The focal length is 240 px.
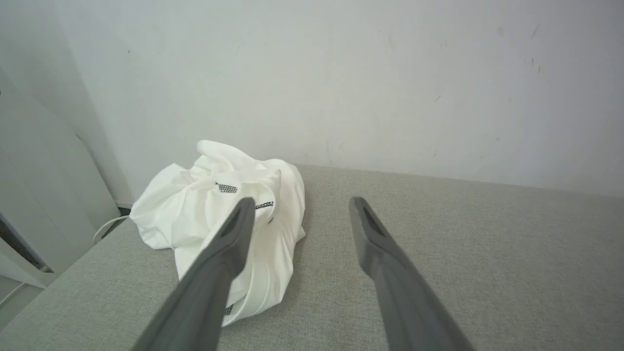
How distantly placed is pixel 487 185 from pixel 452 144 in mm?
188

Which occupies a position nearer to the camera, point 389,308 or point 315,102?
point 389,308

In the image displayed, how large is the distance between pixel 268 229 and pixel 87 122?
0.878m

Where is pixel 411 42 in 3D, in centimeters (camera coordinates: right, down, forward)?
(20.7, -26.2, 47.6)

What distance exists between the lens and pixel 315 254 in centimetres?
27.3

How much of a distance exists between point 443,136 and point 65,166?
1.060 metres

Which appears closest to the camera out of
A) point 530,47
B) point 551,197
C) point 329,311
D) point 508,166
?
point 329,311

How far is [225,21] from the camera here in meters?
0.521

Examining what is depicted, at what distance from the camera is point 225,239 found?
79mm

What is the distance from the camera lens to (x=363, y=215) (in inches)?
3.59

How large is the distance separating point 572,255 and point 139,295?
483 mm

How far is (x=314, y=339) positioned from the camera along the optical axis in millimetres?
201

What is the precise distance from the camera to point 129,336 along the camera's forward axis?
0.207 metres

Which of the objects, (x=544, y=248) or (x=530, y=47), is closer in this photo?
(x=544, y=248)

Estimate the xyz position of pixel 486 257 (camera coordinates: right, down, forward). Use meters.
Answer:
(0.198, 0.096, 0.261)

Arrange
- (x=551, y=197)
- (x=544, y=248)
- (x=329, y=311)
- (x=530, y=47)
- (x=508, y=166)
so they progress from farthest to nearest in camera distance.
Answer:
(x=508, y=166)
(x=530, y=47)
(x=551, y=197)
(x=544, y=248)
(x=329, y=311)

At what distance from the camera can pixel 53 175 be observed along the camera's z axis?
2.107ft

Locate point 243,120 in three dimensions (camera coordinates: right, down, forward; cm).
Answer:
(-17.9, -13.7, 64.3)

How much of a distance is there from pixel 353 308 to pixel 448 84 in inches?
19.50

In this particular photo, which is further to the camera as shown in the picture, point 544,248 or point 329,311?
point 544,248

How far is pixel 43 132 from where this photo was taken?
61.2cm

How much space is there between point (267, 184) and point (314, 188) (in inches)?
6.47

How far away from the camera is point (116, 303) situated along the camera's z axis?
0.233 metres
